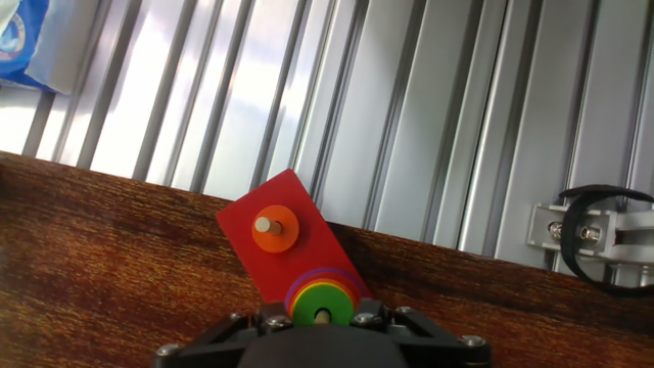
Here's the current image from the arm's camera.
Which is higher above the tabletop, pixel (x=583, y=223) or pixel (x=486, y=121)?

pixel (x=583, y=223)

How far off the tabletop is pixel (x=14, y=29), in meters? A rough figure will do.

0.04 meters

